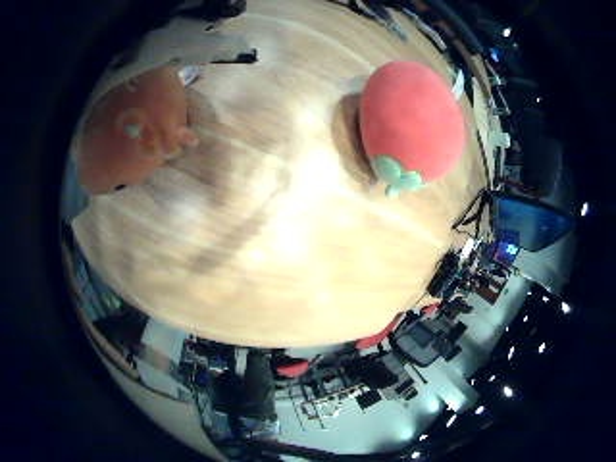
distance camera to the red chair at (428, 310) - 1.395 metres
